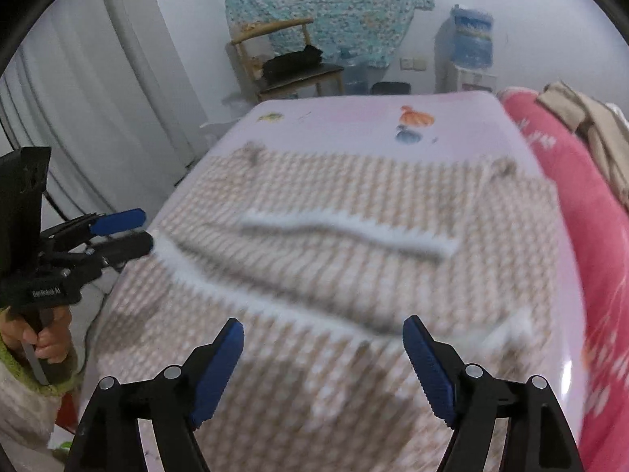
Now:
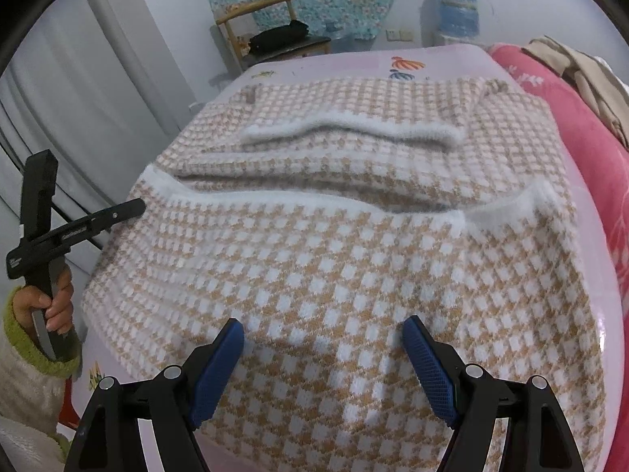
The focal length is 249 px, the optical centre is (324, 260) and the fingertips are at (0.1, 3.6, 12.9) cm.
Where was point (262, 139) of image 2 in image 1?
[260, 227]
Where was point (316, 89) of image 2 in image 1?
[316, 167]
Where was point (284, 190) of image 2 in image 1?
[277, 297]
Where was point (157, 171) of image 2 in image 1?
[161, 237]
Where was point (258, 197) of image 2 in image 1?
[254, 302]
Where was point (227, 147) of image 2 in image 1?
[227, 227]
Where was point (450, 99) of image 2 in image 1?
[451, 195]
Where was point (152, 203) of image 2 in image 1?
[157, 270]
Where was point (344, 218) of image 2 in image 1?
[327, 343]
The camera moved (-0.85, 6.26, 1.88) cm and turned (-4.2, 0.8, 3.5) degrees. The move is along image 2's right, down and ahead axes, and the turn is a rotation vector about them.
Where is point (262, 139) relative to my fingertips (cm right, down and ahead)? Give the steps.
Match in image 1: (260, 227)
Lens distortion: too large to triangulate
Depth ~ 19.4 cm
Right of the camera ~ -5.4 cm
Down from the camera ~ -10.5 cm
From the fingertips = (right, down, depth) - fingertips = (-5.4, -10.5, 19.4) - (0.1, 3.6, 12.9) = (-5.5, -14.1, 6.5) cm
Between the fingers? no
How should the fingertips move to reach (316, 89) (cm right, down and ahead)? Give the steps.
Match in image 1: (316, 167)
Lens distortion: too large to triangulate
Depth ~ 19.4 cm
Right of the camera ~ -0.8 cm
Down from the camera ~ -16.0 cm
From the fingertips = (right, down, depth) - fingertips = (-0.8, -16.0, 19.4) - (0.1, 3.6, 12.9) = (-0.9, -19.6, 6.5) cm
Between the fingers? no
